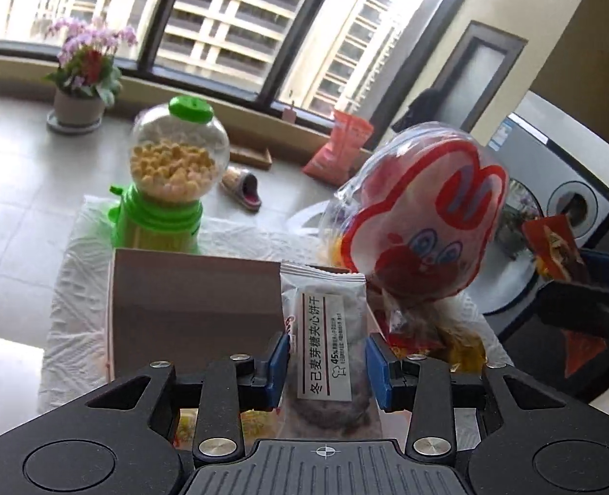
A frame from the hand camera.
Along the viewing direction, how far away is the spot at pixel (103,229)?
29.7 cm
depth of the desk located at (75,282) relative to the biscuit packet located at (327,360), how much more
11.2 cm
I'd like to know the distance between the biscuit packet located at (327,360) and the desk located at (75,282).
22.1 cm
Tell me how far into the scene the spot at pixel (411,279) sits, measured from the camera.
39.4 cm
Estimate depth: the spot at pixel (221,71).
169.4 cm
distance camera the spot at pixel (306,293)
15.4 cm
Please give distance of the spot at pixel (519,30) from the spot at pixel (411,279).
147.1 cm
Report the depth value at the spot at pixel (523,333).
99.2 cm
